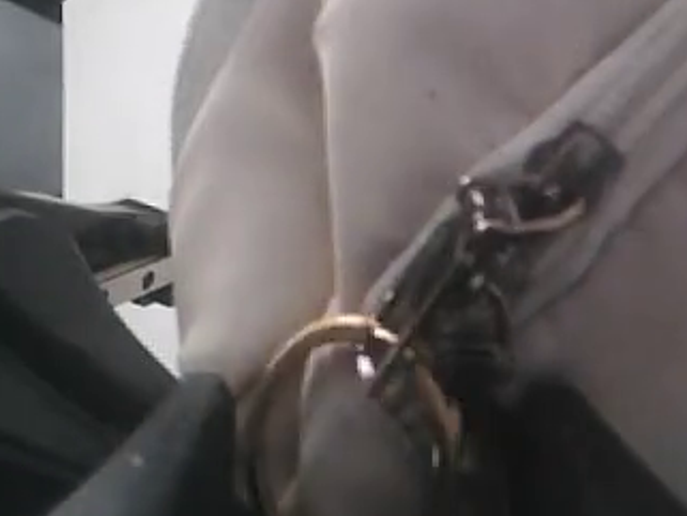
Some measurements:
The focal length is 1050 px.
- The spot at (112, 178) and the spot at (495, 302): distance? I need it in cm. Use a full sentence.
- Going straight from the spot at (112, 178) to the spot at (495, 302) covers 55.1 centimetres.
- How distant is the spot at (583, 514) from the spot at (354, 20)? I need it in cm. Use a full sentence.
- As the crow flies, the spot at (354, 20) to the spot at (583, 514) is 6.2 centimetres.
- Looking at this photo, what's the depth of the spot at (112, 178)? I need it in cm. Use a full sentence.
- From where the picture was taken, the spot at (112, 178) is about 63.3 centimetres away.
